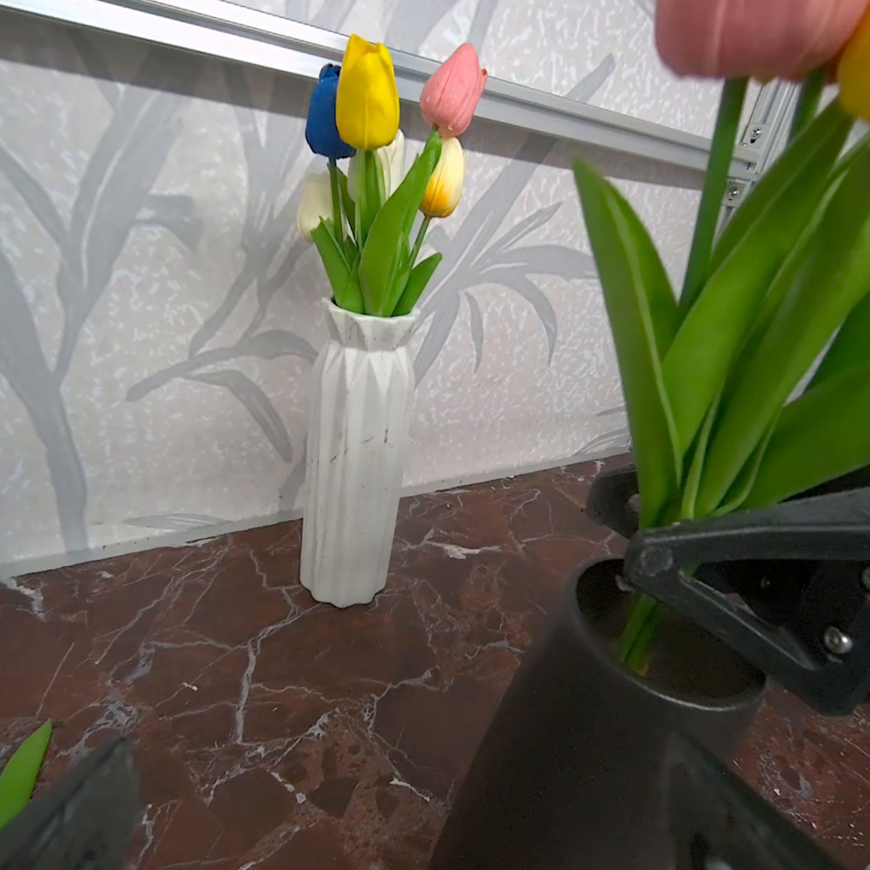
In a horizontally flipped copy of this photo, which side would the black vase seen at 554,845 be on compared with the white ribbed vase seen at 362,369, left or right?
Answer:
left
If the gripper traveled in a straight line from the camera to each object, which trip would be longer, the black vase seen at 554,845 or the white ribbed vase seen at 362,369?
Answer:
the white ribbed vase
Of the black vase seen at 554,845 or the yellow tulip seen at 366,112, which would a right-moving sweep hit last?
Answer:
the black vase
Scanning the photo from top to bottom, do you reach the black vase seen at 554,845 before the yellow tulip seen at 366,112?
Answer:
no
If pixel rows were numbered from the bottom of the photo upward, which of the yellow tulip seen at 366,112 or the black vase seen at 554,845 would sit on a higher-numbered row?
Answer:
the yellow tulip
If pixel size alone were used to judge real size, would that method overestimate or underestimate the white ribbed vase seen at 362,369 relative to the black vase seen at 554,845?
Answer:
underestimate
